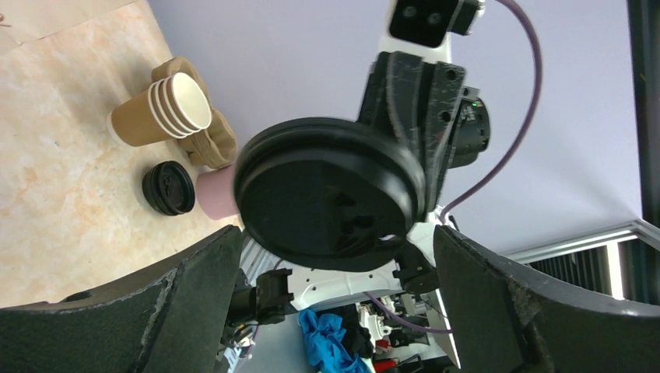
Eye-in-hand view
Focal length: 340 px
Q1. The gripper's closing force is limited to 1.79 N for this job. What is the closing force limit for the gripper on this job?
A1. 1.79 N

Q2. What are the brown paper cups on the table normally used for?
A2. They are normally used for holding drinks such as coffee.

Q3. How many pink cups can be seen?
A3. There is one pink cup.

Q4. How far is the lid seen at 331,194 displaced sideways from the gripper fingers?
A4. Left 0.2 centimetres

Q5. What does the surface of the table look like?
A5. Cream with a mottled, marble-like pattern

